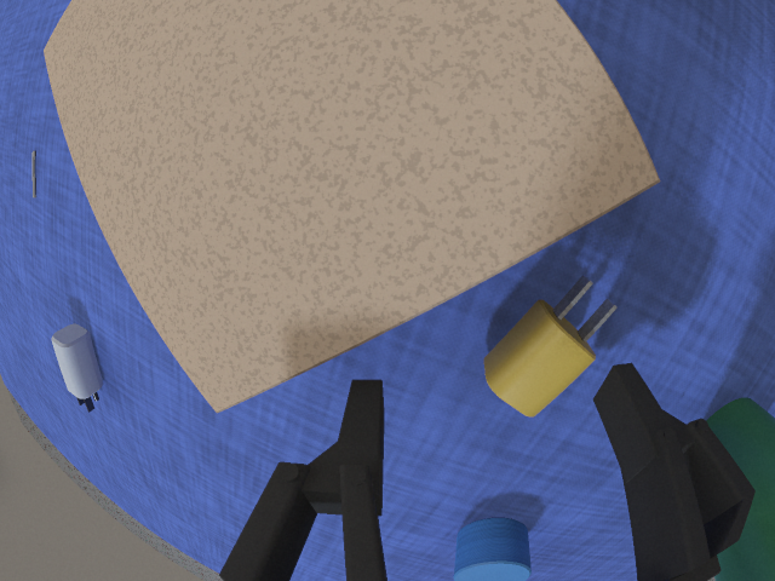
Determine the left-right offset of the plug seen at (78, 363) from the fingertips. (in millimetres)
237 to the left

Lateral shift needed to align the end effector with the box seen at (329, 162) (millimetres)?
46 to the left

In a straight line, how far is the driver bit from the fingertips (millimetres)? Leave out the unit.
308

